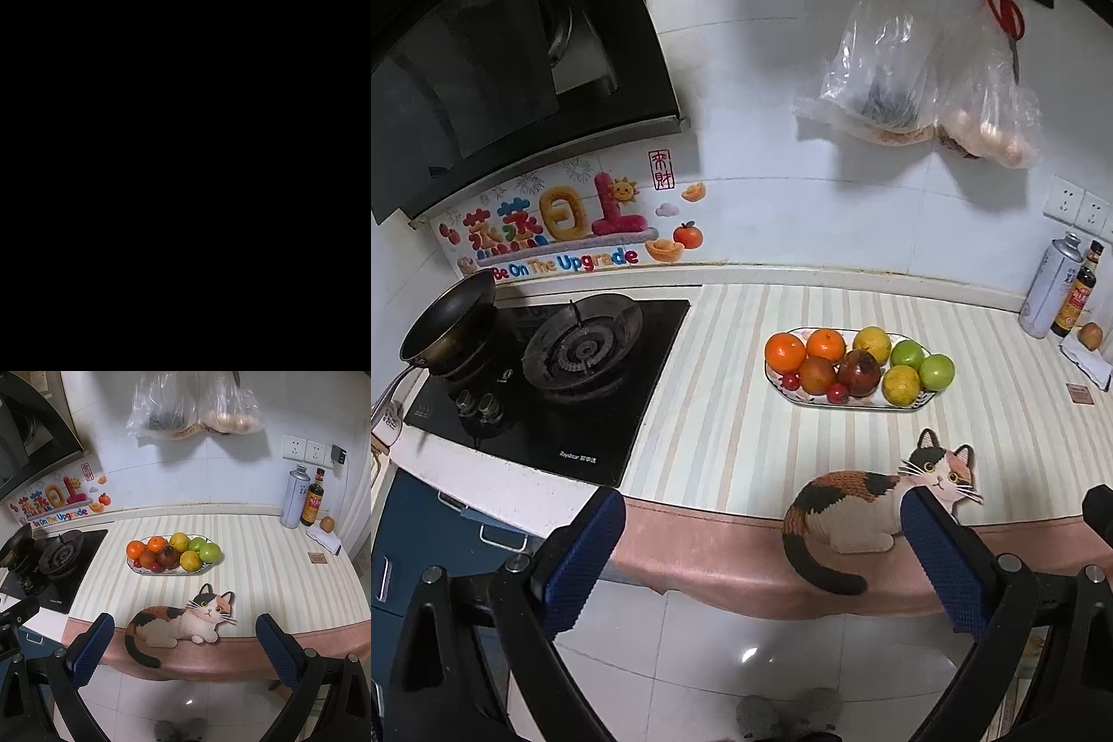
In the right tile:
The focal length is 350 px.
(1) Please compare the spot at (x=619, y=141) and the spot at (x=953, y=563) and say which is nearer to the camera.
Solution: The spot at (x=953, y=563)
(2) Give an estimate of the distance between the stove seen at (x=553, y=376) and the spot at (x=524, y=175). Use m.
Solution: 0.454 m
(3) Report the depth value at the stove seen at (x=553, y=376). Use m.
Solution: 0.567 m
